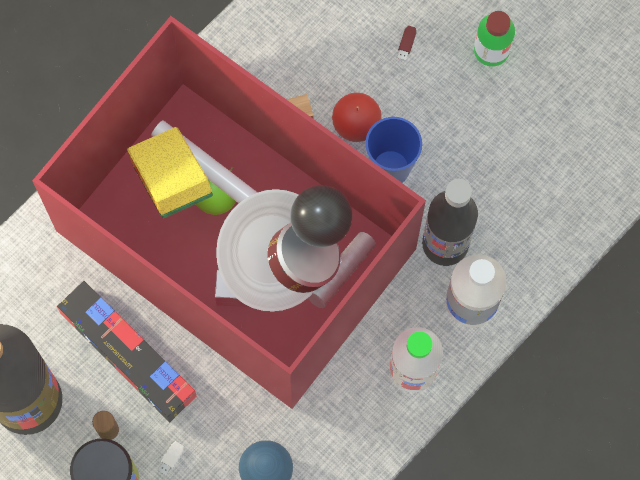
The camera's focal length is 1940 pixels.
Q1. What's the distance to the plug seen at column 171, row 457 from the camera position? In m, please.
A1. 2.39 m.

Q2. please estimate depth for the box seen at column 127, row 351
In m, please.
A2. 2.40 m.

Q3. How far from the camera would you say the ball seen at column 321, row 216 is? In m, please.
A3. 2.26 m.

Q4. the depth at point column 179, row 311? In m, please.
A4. 2.36 m.

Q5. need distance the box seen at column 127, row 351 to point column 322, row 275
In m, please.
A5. 0.27 m.

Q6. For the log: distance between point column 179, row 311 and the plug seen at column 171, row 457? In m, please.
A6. 0.18 m.

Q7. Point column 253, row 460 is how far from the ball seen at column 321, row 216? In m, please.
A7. 0.31 m.

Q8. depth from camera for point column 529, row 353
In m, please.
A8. 3.14 m.

